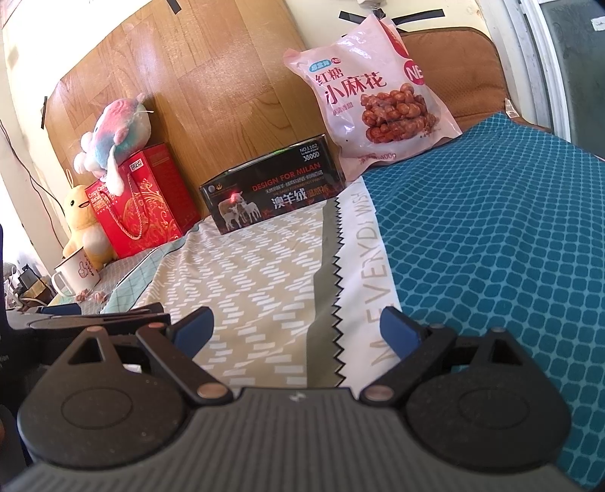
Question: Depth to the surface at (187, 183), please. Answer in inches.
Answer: About 23.9 in from the camera.

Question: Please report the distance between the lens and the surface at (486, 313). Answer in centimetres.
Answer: Depth: 12.7 cm.

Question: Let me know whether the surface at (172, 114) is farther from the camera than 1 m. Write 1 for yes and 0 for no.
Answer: 0

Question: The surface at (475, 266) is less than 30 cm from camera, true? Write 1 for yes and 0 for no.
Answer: 1

